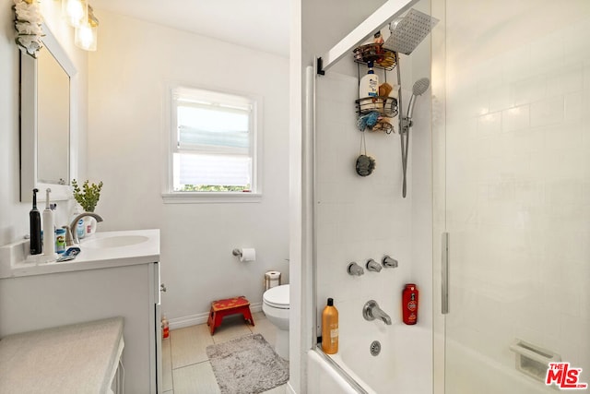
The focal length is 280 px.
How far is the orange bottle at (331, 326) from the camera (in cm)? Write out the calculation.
Opposite edges: (330, 297), (329, 354)
True size ≈ 28.7 cm
Size in pixels = √((330 − 329)² + (354 − 297)²) = 57 px
Depth = focal length × true size ÷ size in pixels = 280 × 28.7 ÷ 57 = 141.0 cm
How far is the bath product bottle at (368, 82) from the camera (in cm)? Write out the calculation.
Opposite edges: (370, 61), (368, 98)
True size ≈ 20.4 cm
Size in pixels = √((370 − 368)² + (98 − 61)²) = 37 px
Depth = focal length × true size ÷ size in pixels = 280 × 20.4 ÷ 37 = 154.4 cm
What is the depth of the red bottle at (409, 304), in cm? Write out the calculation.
Opposite edges: (410, 283), (410, 325)
True size ≈ 25.8 cm
Size in pixels = 325 − 283 = 42 px
Depth = focal length × true size ÷ size in pixels = 280 × 25.8 ÷ 42 = 172.0 cm
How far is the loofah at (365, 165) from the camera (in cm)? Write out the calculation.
Opposite edges: (365, 154), (365, 176)
True size ≈ 12.4 cm
Size in pixels = 176 − 154 = 22 px
Depth = focal length × true size ÷ size in pixels = 280 × 12.4 ÷ 22 = 157.8 cm
